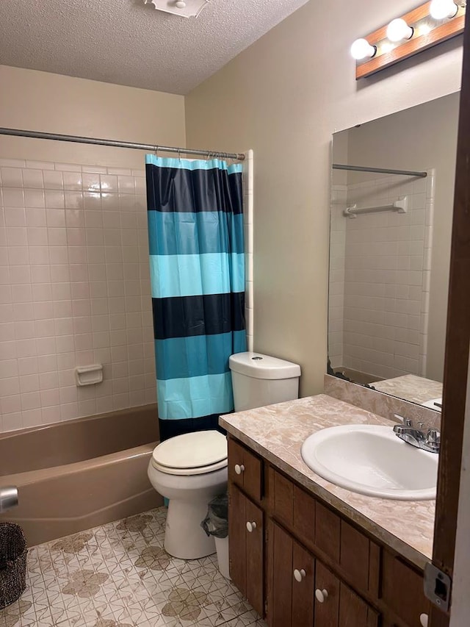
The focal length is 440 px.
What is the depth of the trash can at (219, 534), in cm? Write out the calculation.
Endpoints: (225, 491), (226, 579)
Actual size ≈ 39.9 cm
Size in pixels = √((226 - 225)² + (579 - 491)²) = 88 px
Distance = focal length × actual size / size in pixels = 440 × 39.9 / 88 = 199.5 cm
